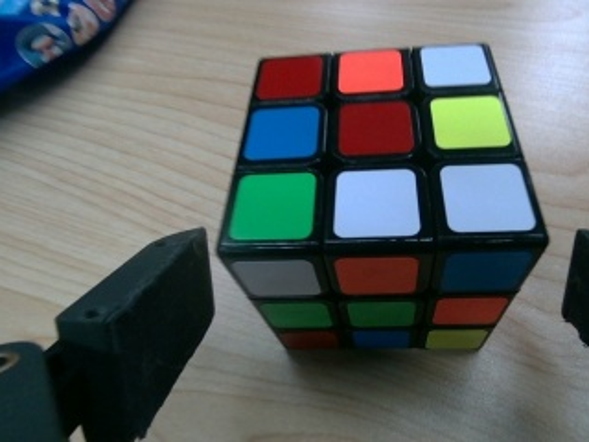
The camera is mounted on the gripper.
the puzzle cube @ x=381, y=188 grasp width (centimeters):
5.3
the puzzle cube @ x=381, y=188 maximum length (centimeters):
7.6
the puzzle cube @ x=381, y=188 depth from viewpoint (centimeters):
7.1
